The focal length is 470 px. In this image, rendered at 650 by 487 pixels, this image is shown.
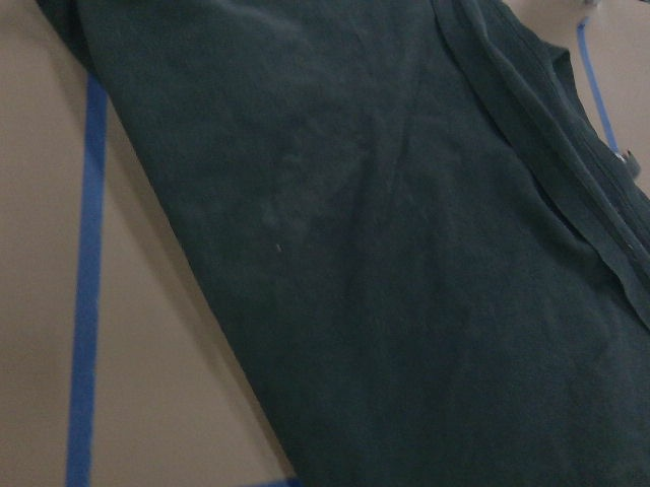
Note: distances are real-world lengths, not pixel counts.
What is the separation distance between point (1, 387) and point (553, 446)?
0.286 m

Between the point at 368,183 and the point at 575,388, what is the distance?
7.14 inches

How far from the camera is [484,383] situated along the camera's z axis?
0.269 m

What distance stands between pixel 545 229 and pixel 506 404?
12.7cm

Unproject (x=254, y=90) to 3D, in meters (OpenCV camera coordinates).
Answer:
(-0.041, -0.089, 0.270)

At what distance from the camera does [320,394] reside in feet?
0.768

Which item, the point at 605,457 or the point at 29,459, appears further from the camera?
the point at 605,457

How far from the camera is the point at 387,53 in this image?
326mm

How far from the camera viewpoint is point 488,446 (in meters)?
0.260

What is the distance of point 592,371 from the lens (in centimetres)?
30.1

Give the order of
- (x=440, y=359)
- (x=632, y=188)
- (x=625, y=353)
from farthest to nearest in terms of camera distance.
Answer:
(x=632, y=188) > (x=625, y=353) > (x=440, y=359)

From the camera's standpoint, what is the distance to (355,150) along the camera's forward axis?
0.286 meters

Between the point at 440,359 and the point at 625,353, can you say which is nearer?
the point at 440,359

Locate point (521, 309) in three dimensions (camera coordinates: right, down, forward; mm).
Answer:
(124, 40, 299)

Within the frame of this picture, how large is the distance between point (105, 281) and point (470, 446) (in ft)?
0.680

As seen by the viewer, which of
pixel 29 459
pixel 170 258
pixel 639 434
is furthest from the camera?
pixel 639 434

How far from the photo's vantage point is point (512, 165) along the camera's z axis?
33.7 cm

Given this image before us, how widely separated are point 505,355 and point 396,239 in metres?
0.095

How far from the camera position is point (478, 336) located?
0.278 meters

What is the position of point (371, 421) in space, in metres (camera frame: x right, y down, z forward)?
(0.023, 0.089, 0.240)

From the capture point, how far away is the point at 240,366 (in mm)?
232

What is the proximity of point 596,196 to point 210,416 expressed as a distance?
30.9 centimetres

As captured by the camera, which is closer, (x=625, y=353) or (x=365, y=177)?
(x=365, y=177)
